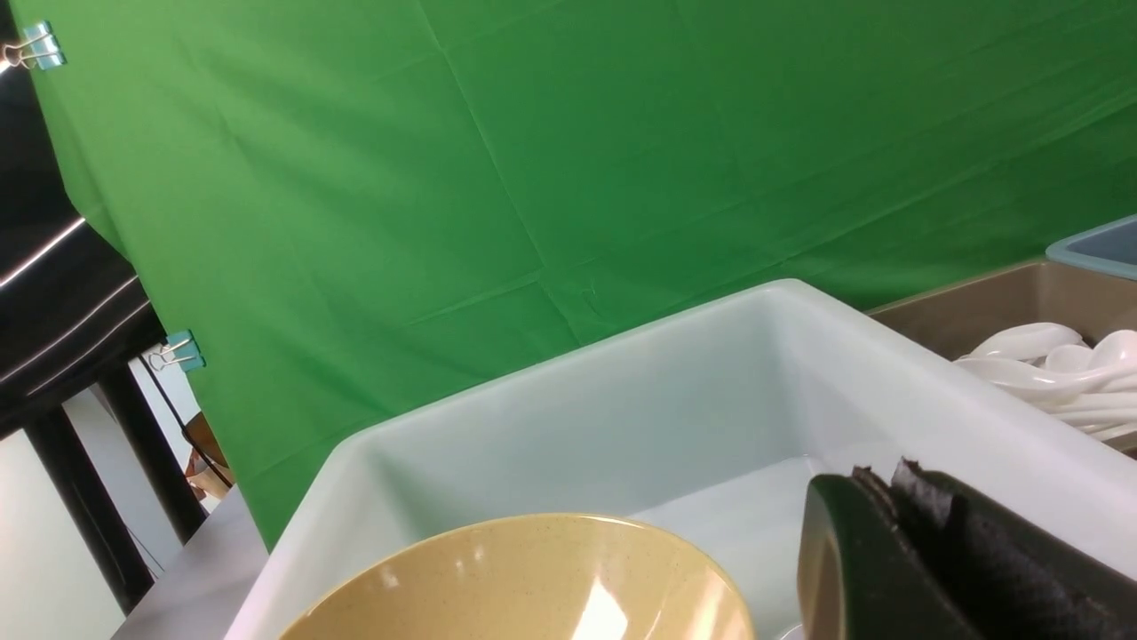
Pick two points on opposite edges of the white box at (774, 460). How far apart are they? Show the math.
True size: about 44.5 cm
Endpoints: (277, 545), (1044, 414)
Size in pixels = sqrt((1044 - 277)^2 + (545 - 414)^2) = 778 px
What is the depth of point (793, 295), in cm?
63.0
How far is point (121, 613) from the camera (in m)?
1.12
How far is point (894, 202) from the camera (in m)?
0.70
